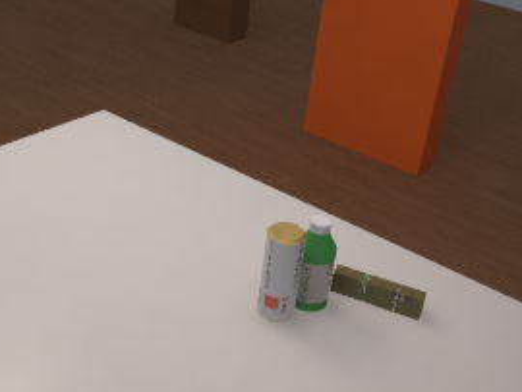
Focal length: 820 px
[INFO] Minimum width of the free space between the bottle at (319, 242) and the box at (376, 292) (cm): 1.5
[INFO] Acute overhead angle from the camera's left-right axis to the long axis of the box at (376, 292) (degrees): 23
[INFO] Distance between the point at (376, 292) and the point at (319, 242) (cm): 13.0
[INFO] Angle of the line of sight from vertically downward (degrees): 61
